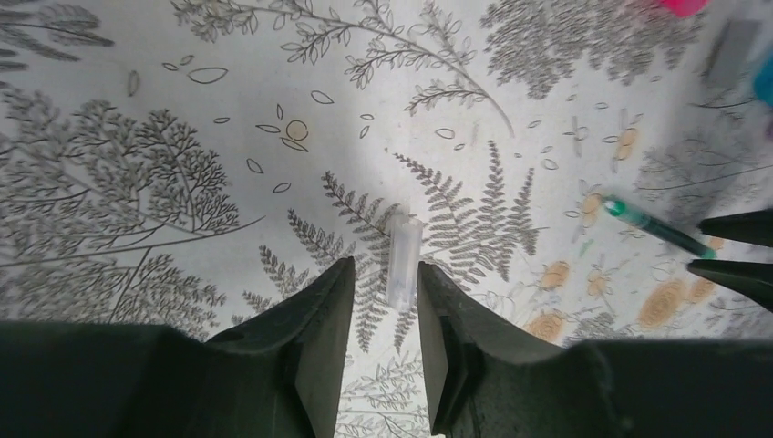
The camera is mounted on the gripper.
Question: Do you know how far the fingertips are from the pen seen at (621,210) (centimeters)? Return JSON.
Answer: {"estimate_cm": 14.8}

